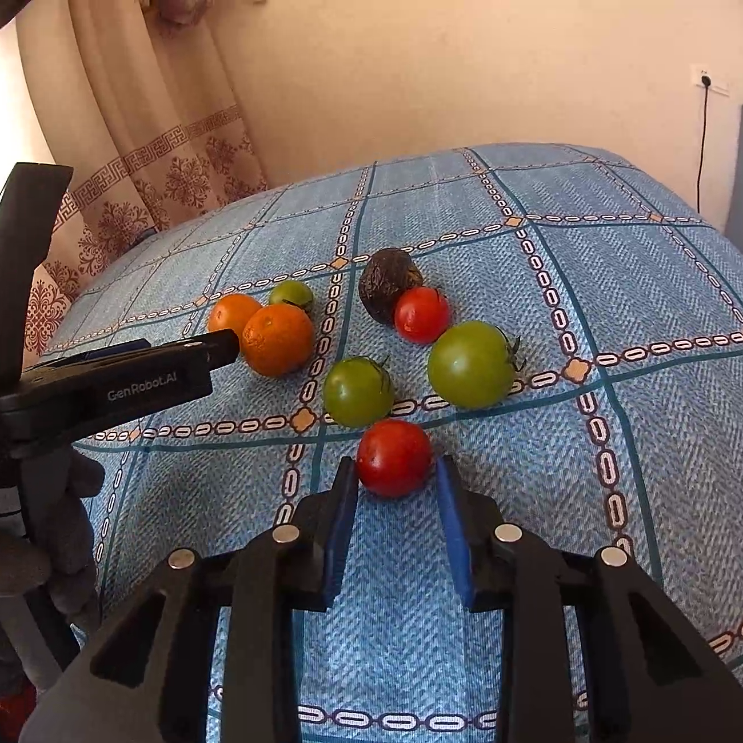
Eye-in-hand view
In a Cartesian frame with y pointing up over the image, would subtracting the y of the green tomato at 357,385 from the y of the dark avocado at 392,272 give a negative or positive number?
positive

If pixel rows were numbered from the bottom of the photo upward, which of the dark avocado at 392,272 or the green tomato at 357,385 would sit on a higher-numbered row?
the dark avocado

